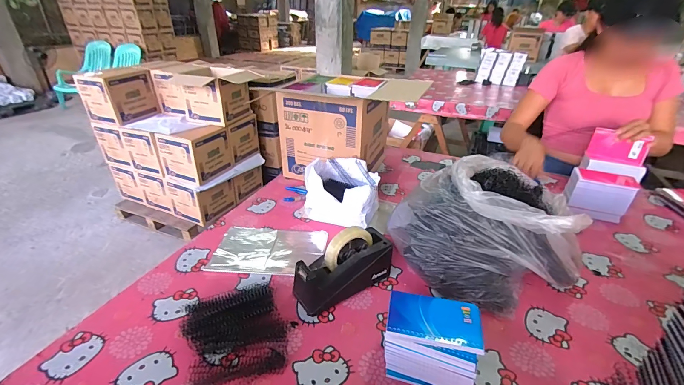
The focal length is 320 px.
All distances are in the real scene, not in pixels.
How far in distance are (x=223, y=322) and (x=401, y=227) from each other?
0.401 meters

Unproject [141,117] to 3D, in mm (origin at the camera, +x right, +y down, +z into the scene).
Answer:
(-1500, -559, 2426)

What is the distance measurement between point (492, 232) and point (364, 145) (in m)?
0.480

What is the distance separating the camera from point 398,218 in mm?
739

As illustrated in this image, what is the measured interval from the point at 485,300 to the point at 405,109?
189.3 cm

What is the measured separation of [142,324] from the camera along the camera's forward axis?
610mm

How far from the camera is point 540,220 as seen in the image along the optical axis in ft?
1.666

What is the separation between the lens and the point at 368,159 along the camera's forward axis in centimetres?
109.0

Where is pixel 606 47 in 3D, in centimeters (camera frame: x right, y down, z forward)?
(103.1, -56.7, 126.5)

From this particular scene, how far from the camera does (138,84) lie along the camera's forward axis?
2.402 m

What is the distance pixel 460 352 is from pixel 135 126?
2.538 meters

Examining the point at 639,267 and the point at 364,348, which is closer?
the point at 364,348

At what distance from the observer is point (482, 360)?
1.794 feet

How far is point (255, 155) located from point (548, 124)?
204.1 centimetres

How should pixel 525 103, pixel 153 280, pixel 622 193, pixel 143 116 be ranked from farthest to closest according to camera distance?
pixel 143 116, pixel 525 103, pixel 622 193, pixel 153 280

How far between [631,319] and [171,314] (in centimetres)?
89.6

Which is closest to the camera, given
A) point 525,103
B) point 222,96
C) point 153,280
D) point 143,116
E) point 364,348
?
point 364,348

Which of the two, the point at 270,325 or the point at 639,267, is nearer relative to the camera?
the point at 270,325

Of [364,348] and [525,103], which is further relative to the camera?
[525,103]

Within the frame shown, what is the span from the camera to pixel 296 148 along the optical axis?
42.02 inches

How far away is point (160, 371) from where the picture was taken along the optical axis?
53.2 cm

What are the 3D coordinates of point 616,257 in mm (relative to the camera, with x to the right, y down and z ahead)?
(676, 159, 797)

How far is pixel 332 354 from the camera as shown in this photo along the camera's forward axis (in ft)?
1.835
